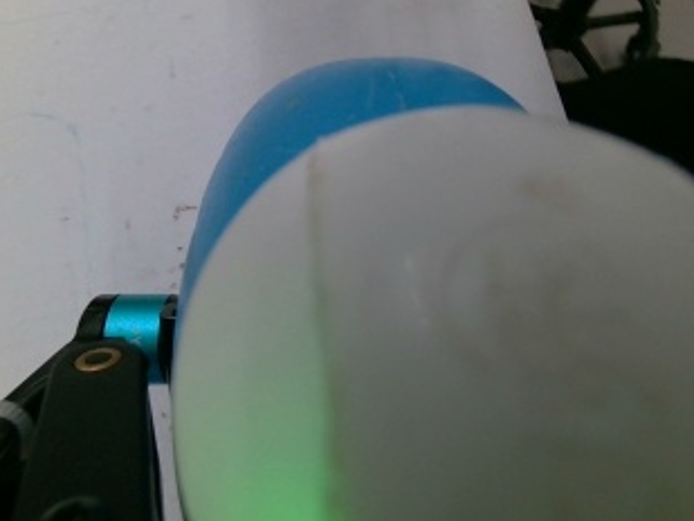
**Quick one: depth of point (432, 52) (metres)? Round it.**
0.31

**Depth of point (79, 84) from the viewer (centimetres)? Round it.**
31

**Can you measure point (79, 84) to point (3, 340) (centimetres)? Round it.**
17

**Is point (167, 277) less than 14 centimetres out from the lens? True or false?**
False.

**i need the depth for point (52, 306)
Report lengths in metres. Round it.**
0.27

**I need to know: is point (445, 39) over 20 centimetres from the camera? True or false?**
True.

